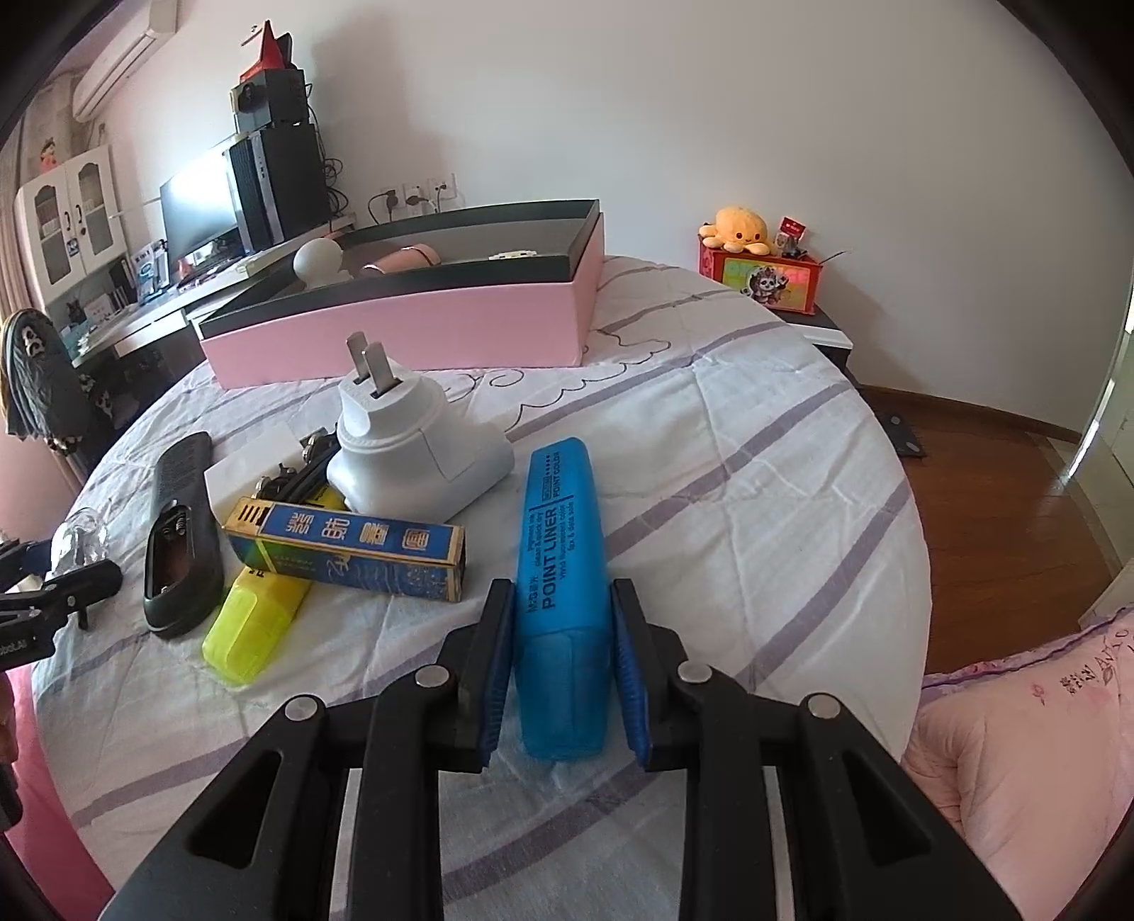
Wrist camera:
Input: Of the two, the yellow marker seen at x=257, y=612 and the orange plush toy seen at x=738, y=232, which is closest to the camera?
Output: The nearer one is the yellow marker.
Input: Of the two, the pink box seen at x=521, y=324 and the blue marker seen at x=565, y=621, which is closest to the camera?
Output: The nearer one is the blue marker.
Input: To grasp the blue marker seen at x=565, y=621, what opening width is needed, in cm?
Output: My estimate is 2.3 cm.
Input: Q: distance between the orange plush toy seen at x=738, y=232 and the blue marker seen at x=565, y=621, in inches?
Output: It comes to 45.5 in.
